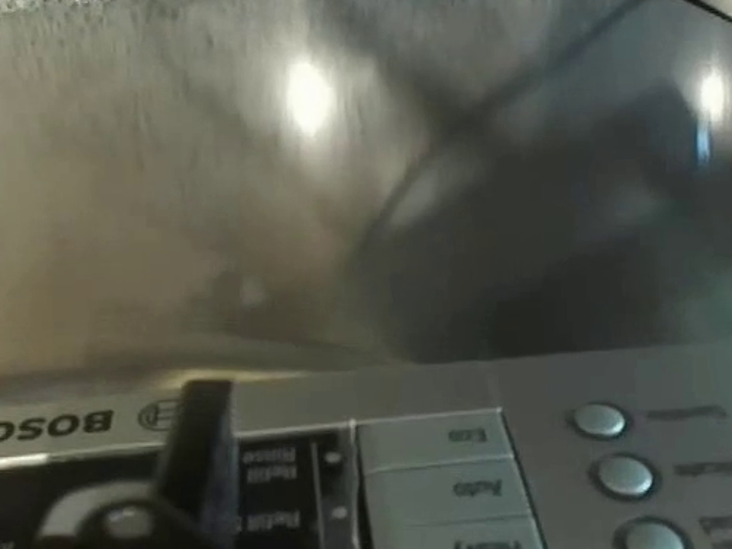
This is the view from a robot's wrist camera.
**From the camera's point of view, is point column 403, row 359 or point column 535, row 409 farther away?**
Point column 403, row 359

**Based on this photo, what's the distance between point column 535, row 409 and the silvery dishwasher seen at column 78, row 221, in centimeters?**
23.1cm

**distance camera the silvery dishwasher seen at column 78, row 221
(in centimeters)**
39.6cm

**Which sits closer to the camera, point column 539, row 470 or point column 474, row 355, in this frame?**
Point column 539, row 470

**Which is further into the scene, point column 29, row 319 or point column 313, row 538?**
Point column 29, row 319

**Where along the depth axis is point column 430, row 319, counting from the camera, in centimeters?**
30.3cm

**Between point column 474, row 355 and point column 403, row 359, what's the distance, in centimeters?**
1.8cm

